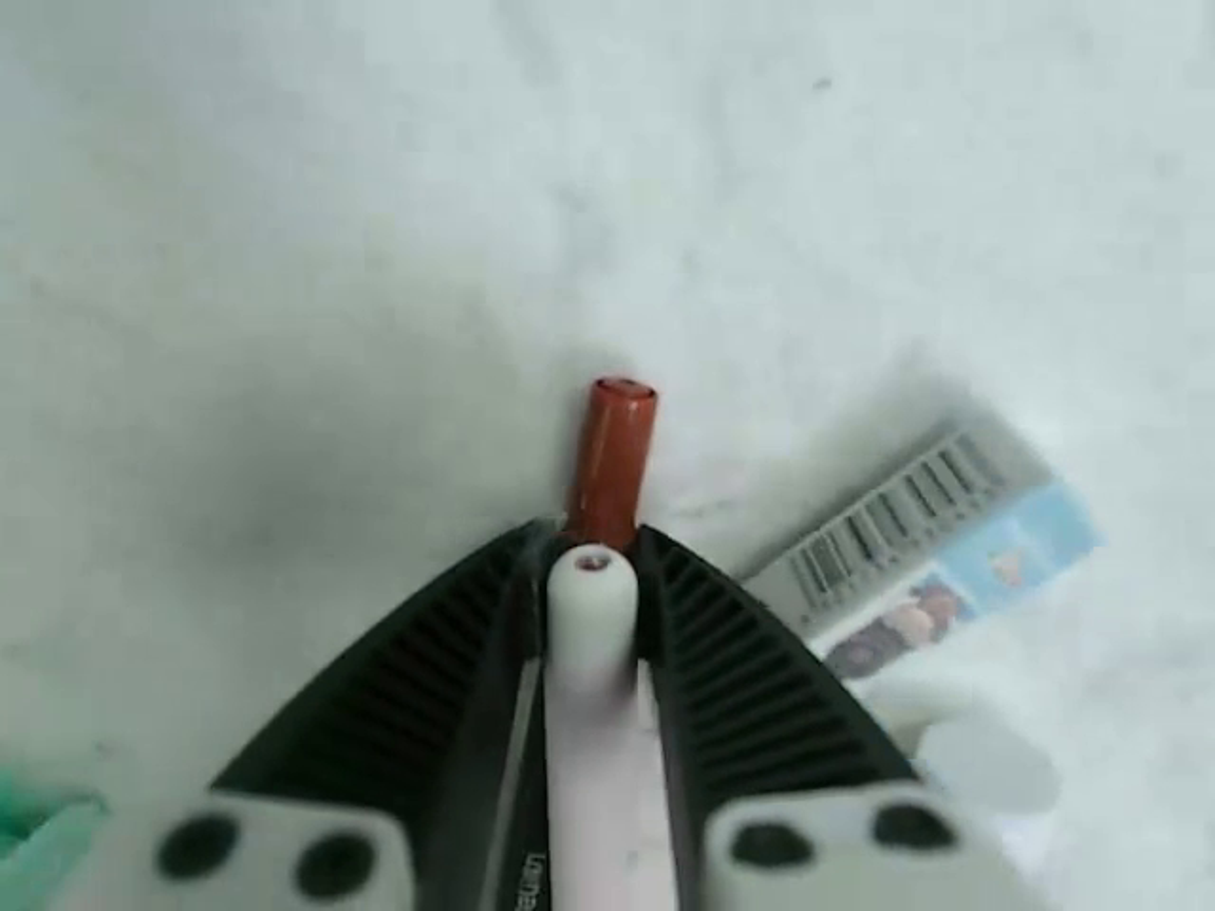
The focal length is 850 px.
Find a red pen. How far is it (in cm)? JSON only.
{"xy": [612, 446], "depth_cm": 12.5}
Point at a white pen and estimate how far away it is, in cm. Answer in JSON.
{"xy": [591, 629], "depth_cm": 12.0}
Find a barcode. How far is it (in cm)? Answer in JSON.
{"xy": [887, 522], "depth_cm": 12.8}
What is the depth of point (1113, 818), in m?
0.146
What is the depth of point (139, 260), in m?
0.131
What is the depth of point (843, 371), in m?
0.127
